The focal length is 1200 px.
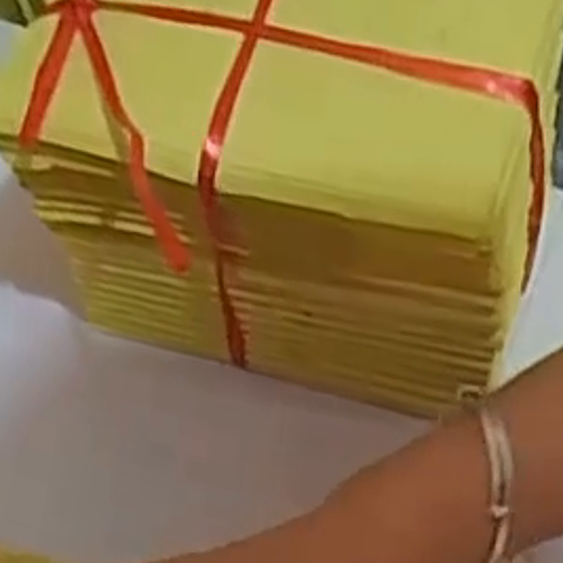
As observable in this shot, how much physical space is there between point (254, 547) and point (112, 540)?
0.130m

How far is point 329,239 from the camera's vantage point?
0.367 m

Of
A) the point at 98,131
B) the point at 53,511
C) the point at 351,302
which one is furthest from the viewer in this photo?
the point at 53,511

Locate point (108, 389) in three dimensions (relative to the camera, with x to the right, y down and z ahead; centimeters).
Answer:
(-6.7, 4.2, 46.0)

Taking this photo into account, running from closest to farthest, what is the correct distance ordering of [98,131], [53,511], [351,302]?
1. [98,131]
2. [351,302]
3. [53,511]

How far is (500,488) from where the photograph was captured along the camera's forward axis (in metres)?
0.340

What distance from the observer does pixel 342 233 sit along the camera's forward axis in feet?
1.183

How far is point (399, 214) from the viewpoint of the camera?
0.341 metres

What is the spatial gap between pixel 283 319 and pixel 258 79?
0.100 meters

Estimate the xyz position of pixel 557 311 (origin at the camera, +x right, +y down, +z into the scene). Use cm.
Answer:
(12.6, 1.4, 54.7)

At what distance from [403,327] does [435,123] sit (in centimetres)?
7.7

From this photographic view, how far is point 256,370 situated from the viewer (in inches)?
18.25

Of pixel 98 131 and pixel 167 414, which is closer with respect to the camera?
pixel 98 131

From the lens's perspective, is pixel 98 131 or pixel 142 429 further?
pixel 142 429

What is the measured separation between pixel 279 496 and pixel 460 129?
167 mm

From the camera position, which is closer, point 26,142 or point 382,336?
point 26,142

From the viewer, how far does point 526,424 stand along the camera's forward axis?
342 millimetres

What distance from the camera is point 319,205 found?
350mm

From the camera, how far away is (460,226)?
0.338 metres

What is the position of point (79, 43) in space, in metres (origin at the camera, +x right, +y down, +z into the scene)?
(-0.064, -0.074, 0.380)

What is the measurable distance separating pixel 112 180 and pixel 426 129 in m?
0.098

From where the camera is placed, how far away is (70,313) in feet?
1.569

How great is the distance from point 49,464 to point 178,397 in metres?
0.055
